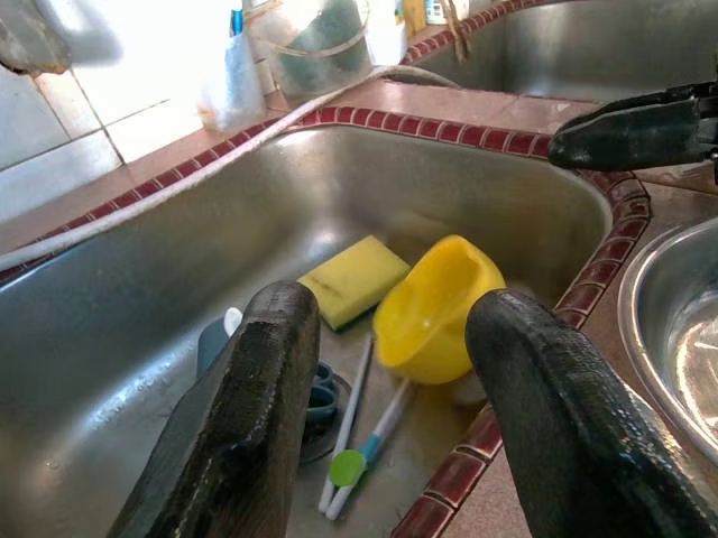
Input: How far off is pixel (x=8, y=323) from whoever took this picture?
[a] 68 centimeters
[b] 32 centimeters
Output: [b]
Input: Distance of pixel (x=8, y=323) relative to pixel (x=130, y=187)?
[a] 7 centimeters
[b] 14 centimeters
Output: [b]
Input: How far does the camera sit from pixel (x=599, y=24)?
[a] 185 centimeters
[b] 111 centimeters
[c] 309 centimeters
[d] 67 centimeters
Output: [d]
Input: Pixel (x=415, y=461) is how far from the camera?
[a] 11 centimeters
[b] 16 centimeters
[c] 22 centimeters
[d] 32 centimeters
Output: [d]
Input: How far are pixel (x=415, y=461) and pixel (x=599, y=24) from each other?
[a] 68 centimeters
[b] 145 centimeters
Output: [a]
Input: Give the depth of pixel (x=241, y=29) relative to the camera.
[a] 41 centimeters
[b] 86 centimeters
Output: [a]
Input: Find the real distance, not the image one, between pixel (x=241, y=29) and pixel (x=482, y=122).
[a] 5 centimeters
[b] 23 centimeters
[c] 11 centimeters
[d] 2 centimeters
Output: [b]
